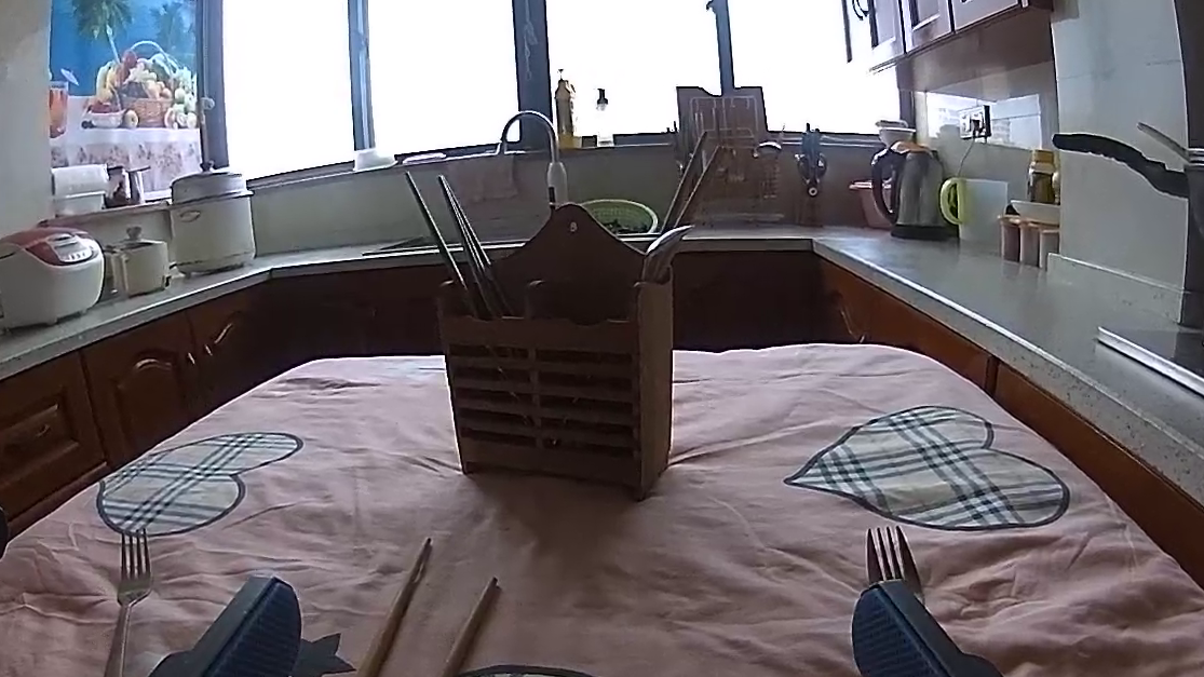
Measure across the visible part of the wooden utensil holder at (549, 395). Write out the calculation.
Real size: about 16.2 cm
Opposite edges: (444, 351), (672, 351)
Size in the image = 672 - 444 = 228 px
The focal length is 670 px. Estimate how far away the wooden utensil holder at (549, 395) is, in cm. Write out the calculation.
Depth = focal length * real size / size in the image = 670 * 16.2 / 228 = 47.6 cm
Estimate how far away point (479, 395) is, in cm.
47.7
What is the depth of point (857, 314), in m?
1.119
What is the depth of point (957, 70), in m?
1.523
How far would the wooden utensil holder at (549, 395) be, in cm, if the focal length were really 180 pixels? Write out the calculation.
Depth = focal length * real size / size in the image = 180 * 16.2 / 228 = 12.8 cm
